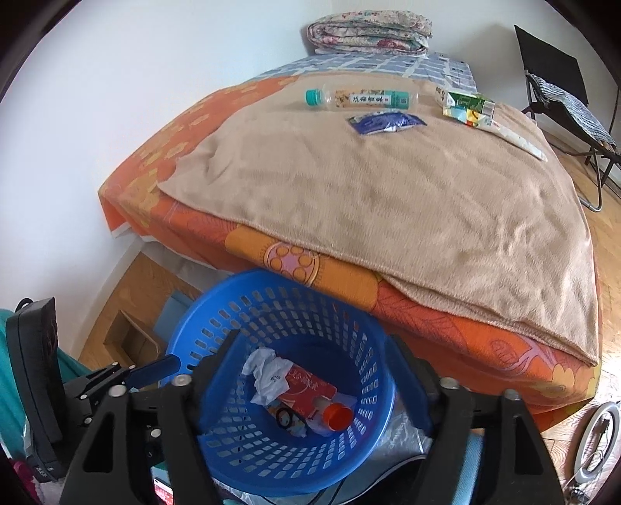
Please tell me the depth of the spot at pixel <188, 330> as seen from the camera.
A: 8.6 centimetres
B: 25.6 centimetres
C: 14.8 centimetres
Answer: B
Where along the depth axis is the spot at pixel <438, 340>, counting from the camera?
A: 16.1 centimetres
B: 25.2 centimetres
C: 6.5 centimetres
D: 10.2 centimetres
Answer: A
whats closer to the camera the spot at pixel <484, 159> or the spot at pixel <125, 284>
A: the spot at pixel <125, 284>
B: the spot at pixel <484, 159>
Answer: B
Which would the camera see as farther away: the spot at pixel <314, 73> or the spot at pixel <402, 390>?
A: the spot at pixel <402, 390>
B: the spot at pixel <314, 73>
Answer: B
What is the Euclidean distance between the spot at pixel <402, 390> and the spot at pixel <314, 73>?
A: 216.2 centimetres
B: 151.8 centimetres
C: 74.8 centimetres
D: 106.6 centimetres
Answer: C
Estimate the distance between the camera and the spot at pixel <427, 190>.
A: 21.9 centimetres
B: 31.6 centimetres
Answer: A
